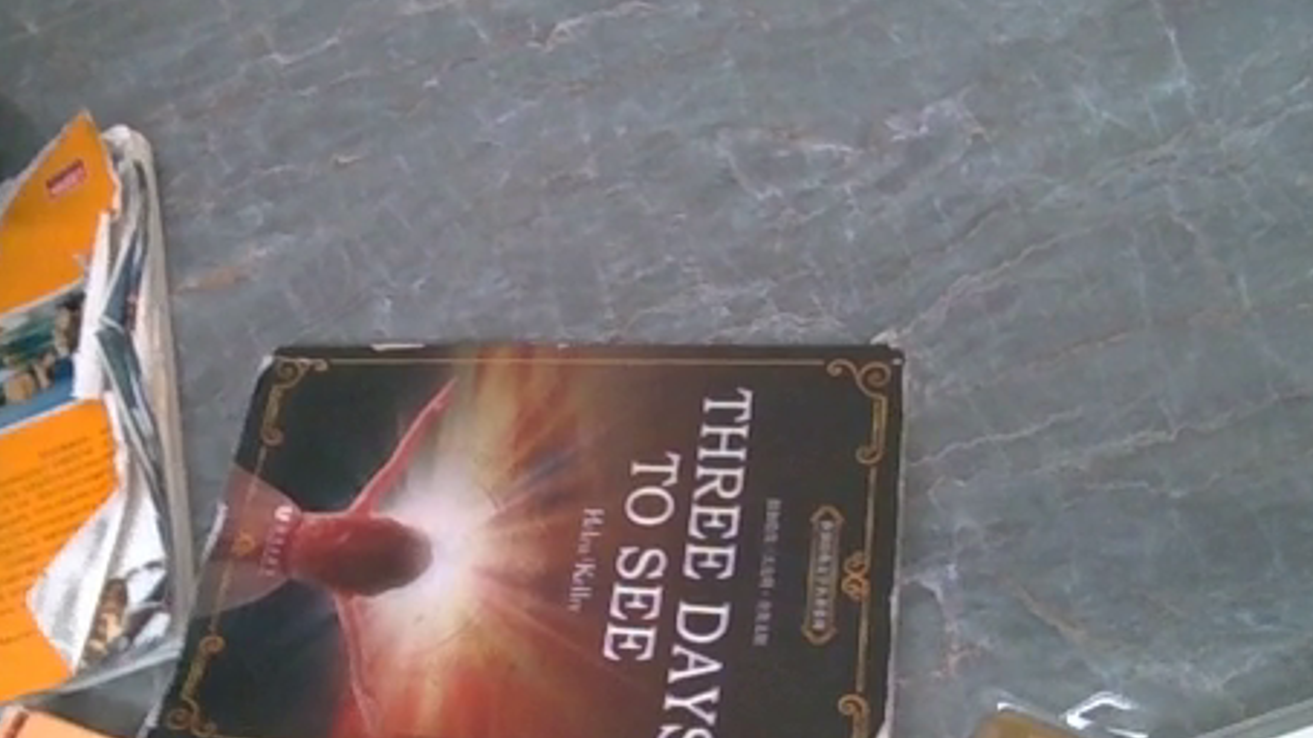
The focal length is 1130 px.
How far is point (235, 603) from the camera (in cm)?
35.1
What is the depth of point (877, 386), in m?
0.321
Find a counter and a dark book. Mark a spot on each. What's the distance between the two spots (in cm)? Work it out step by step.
Counter: pixel (1198, 146), depth ~ 33.0 cm
Dark book: pixel (556, 565), depth ~ 32.6 cm
Difference across the image ~ 22.6 cm
Depth difference = 33.0 - 32.6 = 0.4 cm
Total distance = sqrt(difference across the image**2 + depth difference**2) = sqrt(22.6**2 + 0.4**2) = 22.6 cm
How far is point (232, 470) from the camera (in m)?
0.373
